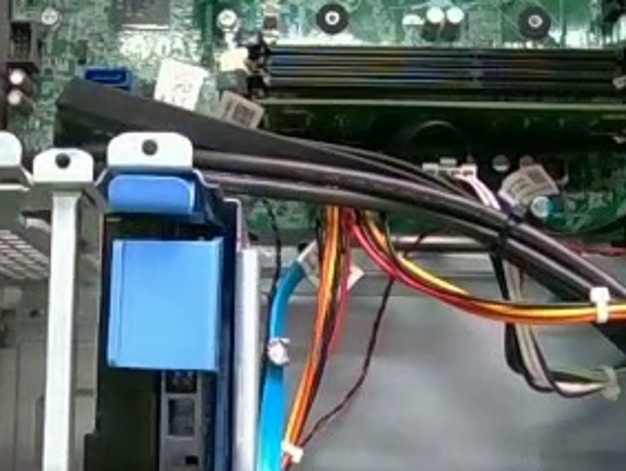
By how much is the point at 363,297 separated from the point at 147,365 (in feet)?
0.566

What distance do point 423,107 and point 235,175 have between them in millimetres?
77

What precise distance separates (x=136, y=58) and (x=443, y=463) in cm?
18.9

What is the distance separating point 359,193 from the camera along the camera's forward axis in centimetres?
25.9

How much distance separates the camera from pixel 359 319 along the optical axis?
0.334 metres

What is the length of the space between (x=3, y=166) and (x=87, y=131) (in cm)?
9.2

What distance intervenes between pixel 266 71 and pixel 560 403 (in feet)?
0.538

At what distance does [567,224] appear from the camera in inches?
12.90

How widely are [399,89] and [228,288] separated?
0.162 metres

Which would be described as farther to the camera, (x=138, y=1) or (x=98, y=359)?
(x=138, y=1)

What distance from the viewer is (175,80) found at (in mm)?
260

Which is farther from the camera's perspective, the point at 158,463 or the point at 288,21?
the point at 288,21

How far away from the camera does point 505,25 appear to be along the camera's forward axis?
0.341m

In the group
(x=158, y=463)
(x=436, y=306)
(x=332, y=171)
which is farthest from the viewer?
(x=436, y=306)

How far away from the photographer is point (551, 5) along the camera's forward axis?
0.343 metres

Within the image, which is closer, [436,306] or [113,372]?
[113,372]

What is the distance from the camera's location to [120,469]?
17.1 cm

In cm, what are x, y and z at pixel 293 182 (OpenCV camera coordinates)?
(-0.6, -1.4, 25.3)

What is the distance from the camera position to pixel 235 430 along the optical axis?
7.23 inches

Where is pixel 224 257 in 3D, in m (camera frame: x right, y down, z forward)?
(-0.019, 0.005, 0.185)

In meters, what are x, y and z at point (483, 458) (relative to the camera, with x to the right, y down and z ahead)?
(0.064, 0.084, 0.323)

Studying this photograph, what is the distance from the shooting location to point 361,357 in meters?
0.331

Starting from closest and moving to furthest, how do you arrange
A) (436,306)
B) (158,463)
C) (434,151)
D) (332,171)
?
(158,463) < (332,171) < (434,151) < (436,306)
